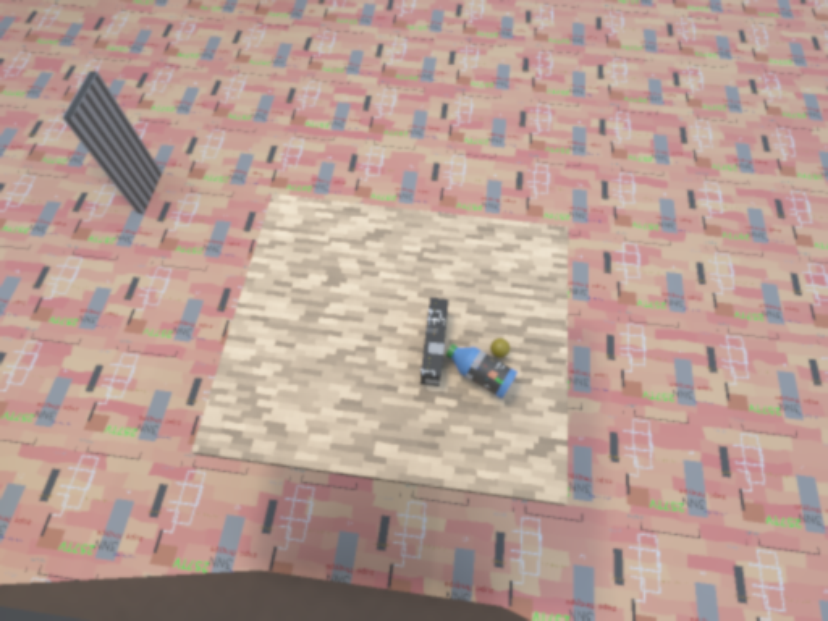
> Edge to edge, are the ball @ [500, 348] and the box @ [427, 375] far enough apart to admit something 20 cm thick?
no
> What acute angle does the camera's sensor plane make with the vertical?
about 64°
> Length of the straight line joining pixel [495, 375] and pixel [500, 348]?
about 7 cm
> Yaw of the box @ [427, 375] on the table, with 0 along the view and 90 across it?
about 6°
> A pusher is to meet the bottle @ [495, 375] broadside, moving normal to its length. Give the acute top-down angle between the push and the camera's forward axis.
about 33°
